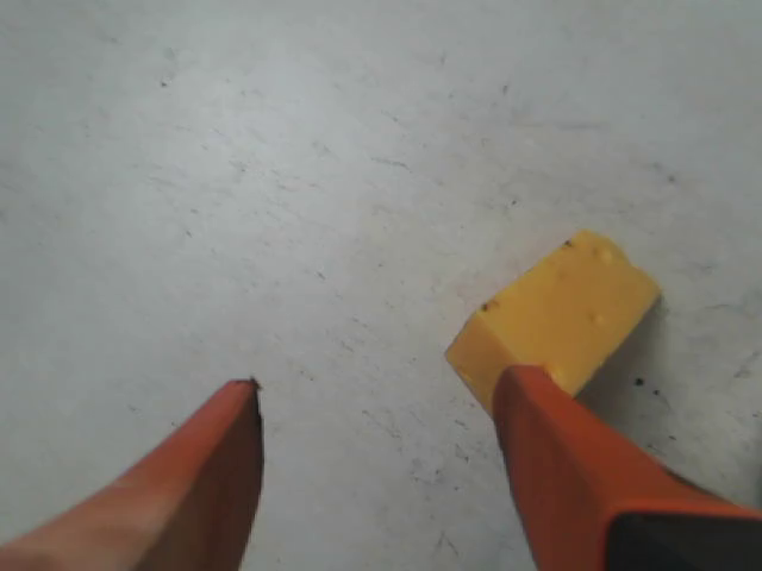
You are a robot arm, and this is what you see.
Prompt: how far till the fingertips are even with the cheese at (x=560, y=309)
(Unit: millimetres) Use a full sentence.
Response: The remaining forward travel before the fingers are even with the cheese at (x=560, y=309) is 53 mm.

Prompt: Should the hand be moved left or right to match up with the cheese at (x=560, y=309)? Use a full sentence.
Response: The lateral correction needed for the cheese at (x=560, y=309) is to the right.

